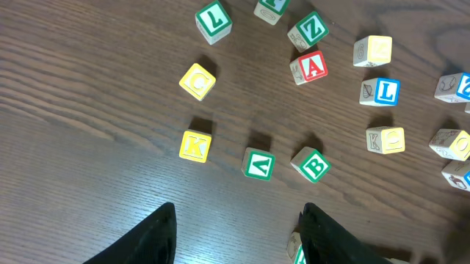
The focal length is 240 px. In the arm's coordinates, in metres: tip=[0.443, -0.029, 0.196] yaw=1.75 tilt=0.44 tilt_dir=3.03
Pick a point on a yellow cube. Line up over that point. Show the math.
Yellow cube: pixel (198, 80)
Going straight down, the gripper lands at: (214, 152)
Gap right in the image ≈ -0.020 m
Gap up in the image ≈ 0.083 m
Image right, in the arm's axes = (cos(yaw), sin(yaw)) = (cos(1.75), sin(1.75)) = (-0.178, 0.984)
Image up, in the arm's axes = (-sin(yaw), cos(yaw)) = (-0.984, -0.178)
Move = gap right · image right + gap up · image up = -0.020 · (-0.178, 0.984) + 0.083 · (-0.984, -0.178) = (-0.078, -0.034) m
New position = tip + move = (0.443, -0.029) + (-0.078, -0.034) = (0.365, -0.063) m
Length of the move = √((-0.078)² + (-0.034)²) = 0.085 m
Lined up before moving (within 0.02 m)? 0.085 ≥ 0.02, so no
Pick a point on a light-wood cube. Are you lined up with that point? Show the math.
Light-wood cube: pixel (449, 143)
Going straight down, the gripper lands at: (214, 152)
Gap right in the image ≈ 0.296 m
Gap up in the image ≈ 0.015 m
Image right, in the arm's axes = (cos(yaw), sin(yaw)) = (cos(1.75), sin(1.75)) = (-0.178, 0.984)
Image up, in the arm's axes = (-sin(yaw), cos(yaw)) = (-0.984, -0.178)
Move = gap right · image right + gap up · image up = 0.296 · (-0.178, 0.984) + 0.015 · (-0.984, -0.178) = (-0.067, 0.289) m
New position = tip + move = (0.443, -0.029) + (-0.067, 0.289) = (0.376, 0.260) m
Length of the move = √((-0.067)² + 0.289²) = 0.297 m
Lined up (within 0.02 m)? 0.297 ≥ 0.02, so no
